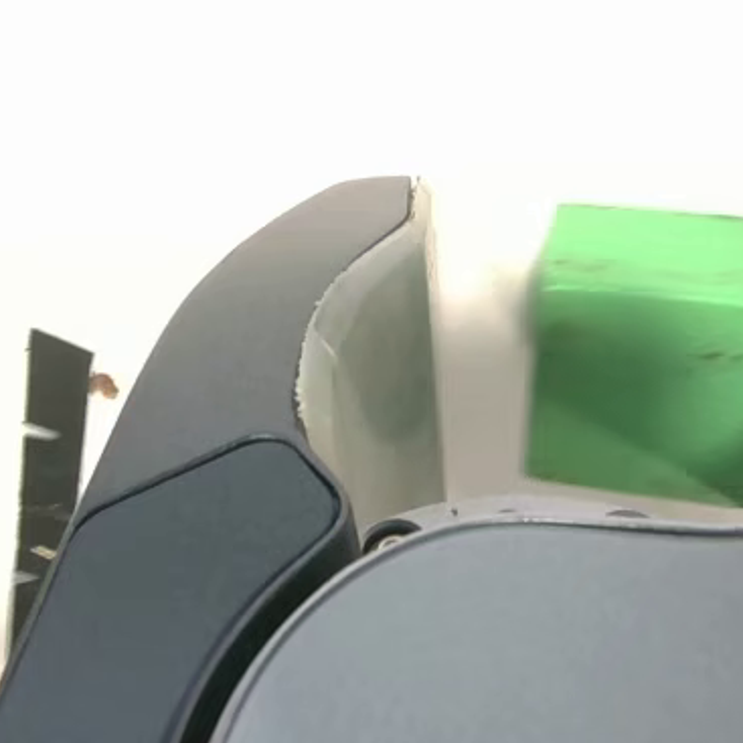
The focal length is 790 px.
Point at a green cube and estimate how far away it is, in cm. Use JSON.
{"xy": [667, 318], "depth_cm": 12.4}
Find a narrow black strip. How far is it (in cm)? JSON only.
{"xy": [55, 361], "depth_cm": 21.1}
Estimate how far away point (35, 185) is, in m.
0.190
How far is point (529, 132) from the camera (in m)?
0.159
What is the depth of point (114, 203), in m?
0.187
